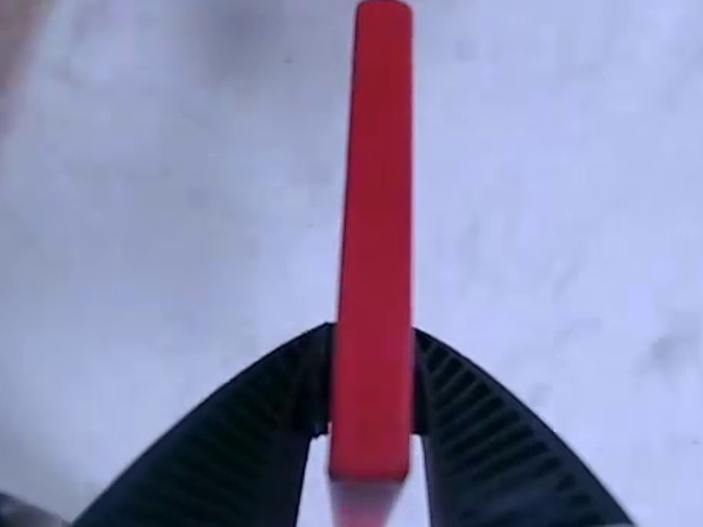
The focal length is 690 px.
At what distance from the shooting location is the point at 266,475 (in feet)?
0.31

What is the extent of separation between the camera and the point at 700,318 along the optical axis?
16.3 centimetres

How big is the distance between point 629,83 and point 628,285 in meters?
0.05

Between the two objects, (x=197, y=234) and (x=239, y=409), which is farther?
(x=197, y=234)

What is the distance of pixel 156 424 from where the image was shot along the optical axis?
0.20 meters

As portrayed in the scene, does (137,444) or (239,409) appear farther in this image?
(137,444)

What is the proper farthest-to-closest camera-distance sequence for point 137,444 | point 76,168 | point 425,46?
1. point 137,444
2. point 76,168
3. point 425,46

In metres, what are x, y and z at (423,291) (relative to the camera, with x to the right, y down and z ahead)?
(0.018, 0.007, 0.171)

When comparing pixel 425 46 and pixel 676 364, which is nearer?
pixel 425 46

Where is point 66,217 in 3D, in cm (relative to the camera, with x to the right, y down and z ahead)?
(-6.9, -1.1, 17.5)

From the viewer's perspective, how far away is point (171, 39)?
0.15 meters

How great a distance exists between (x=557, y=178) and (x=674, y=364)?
0.194 feet

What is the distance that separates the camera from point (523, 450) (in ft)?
0.32

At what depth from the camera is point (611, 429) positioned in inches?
7.14

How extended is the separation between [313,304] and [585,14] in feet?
0.30

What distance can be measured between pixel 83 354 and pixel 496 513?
0.14m

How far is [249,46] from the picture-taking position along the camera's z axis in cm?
15.0

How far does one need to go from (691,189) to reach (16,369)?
0.18 meters

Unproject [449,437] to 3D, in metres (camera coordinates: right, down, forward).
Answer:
(0.014, 0.026, 0.101)

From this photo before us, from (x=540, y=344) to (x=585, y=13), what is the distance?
0.08 metres

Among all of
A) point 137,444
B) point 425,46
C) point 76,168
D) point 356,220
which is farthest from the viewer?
point 137,444

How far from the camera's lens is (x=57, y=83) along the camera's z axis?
16.0 centimetres

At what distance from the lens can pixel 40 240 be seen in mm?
180
